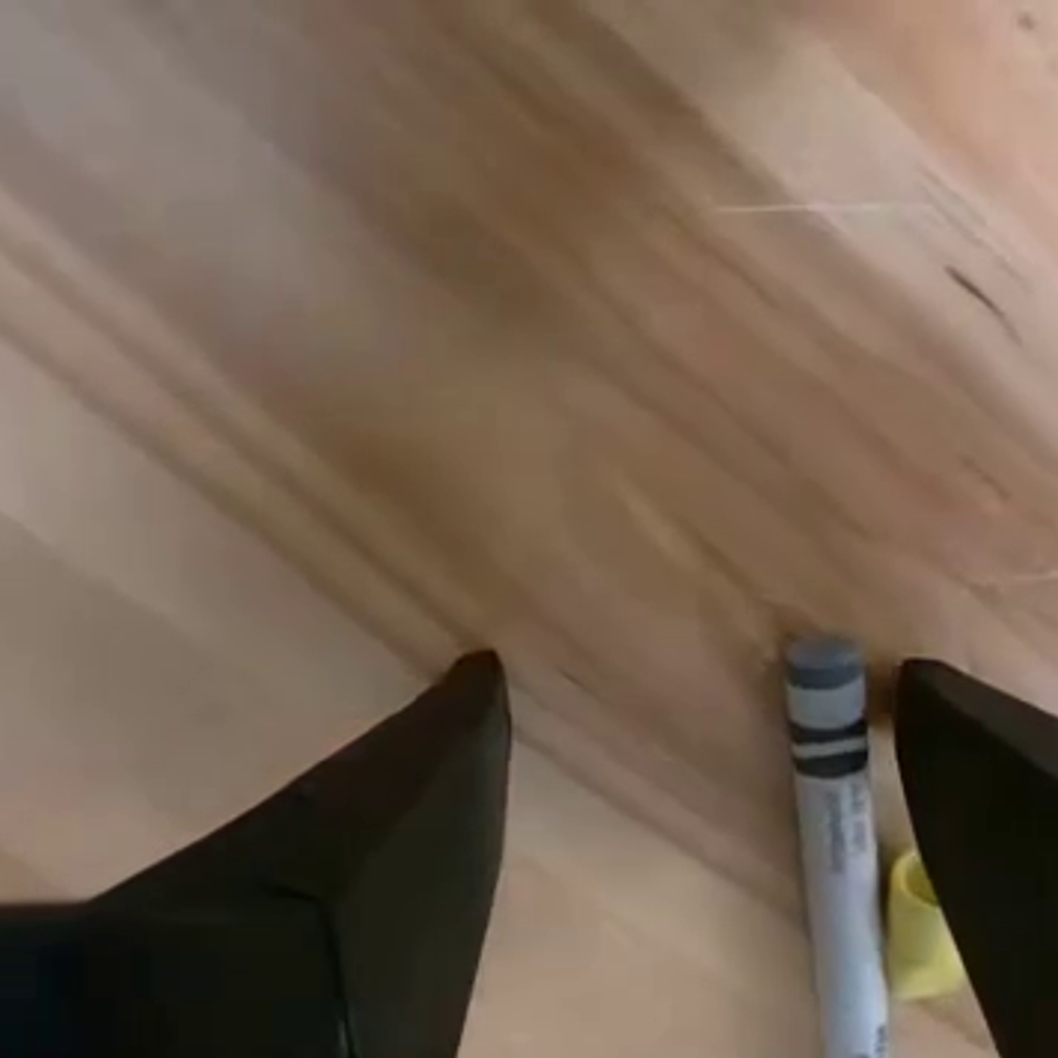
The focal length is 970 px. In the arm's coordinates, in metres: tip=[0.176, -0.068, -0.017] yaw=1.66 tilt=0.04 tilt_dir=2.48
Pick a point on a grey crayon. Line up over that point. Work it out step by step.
Grey crayon: at (833, 848)
Spot straight below the gripper: (718, 697)
Gap right in the picture: about 0.014 m
Gap up in the picture: about -0.017 m
Picture right, in the arm's axes = (cos(yaw), sin(yaw)) = (cos(1.66), sin(1.66)) = (-0.089, 0.996)
Picture up, in the arm's axes = (-sin(yaw), cos(yaw)) = (-0.996, -0.089)
Move = gap right * picture right + gap up * picture up = 0.014 * (-0.089, 0.996) + (-0.017) * (-0.996, -0.089) = (0.016, 0.015) m
Target = tip + move = (0.176, -0.068) + (0.016, 0.015) = (0.192, -0.053) m
Length of the move = sqrt(0.016^2 + 0.015^2) = 0.022 m
Lined up already (within 0.02 m)? 0.022 >= 0.02, so no
